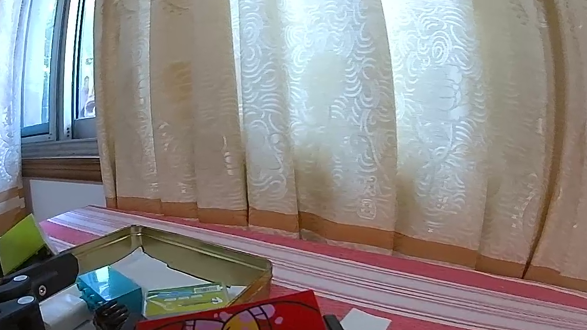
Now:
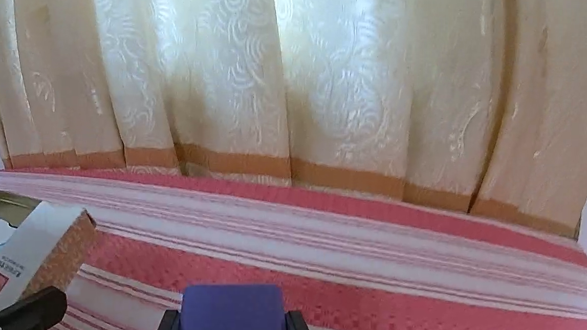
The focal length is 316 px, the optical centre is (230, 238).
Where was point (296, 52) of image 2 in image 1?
[405, 145]
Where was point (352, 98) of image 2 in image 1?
[446, 186]
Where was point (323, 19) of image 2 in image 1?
[429, 120]
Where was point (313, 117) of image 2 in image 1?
[415, 200]
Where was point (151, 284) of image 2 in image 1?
hidden
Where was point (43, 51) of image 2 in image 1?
[176, 105]
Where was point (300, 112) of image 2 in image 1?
[405, 195]
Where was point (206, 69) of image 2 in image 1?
[335, 151]
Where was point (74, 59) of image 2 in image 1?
[212, 120]
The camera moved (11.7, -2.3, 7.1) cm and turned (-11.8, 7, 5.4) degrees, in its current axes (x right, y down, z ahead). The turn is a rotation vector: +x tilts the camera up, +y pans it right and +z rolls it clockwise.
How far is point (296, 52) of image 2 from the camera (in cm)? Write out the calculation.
In image 1: (405, 145)
Lens distortion: too large to triangulate
Estimated depth ~ 31.6 cm
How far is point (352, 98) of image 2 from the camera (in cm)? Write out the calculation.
In image 1: (446, 186)
Lens distortion: too large to triangulate
Estimated depth ~ 31.5 cm
